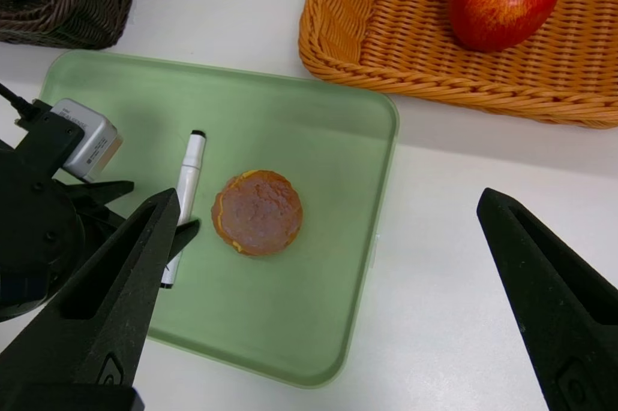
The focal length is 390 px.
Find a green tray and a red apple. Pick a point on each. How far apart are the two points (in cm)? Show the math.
Green tray: at (259, 312), depth: about 35.1 cm
Red apple: at (494, 23), depth: about 28.6 cm
Offset in the image plane: about 29.2 cm
Depth offset = 35.1 - 28.6 = 6.5 cm
Distance = sqrt(offset in the image plane^2 + depth offset^2) = sqrt(29.2^2 + 6.5^2) = 29.9 cm
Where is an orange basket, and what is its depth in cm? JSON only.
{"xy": [587, 75], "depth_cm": 32.0}
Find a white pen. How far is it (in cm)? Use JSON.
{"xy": [195, 147], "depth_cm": 37.7}
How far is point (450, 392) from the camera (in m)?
0.312
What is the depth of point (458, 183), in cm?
34.0
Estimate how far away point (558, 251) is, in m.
0.086
